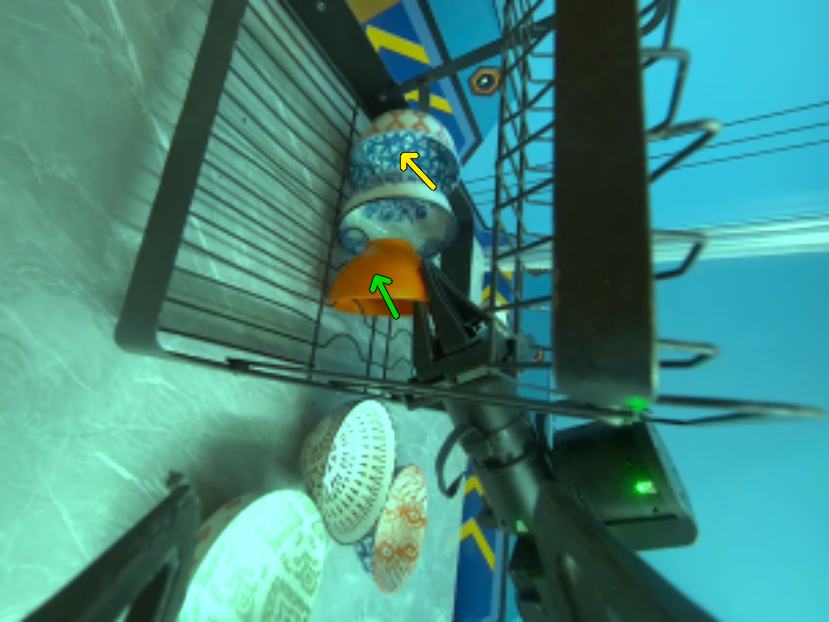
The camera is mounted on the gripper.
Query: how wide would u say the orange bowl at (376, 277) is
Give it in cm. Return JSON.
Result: {"answer_cm": 7.2}
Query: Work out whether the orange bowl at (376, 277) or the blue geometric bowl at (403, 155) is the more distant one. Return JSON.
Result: {"answer": "blue geometric bowl"}
